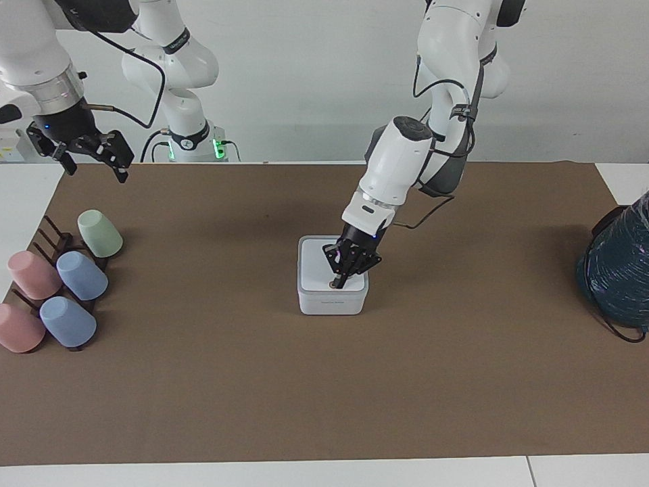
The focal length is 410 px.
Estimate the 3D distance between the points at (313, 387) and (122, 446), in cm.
37.7
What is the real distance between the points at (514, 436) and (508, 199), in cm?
63.6
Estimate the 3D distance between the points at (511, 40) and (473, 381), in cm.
138.0
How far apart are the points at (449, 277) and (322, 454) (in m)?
0.503
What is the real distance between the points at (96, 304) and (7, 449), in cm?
30.9
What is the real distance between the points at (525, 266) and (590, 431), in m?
0.383
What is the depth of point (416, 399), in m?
0.847
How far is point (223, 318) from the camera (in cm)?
94.4
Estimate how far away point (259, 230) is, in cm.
109.3
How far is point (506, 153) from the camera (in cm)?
211.0
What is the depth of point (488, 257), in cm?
105.4
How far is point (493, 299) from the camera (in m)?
0.986
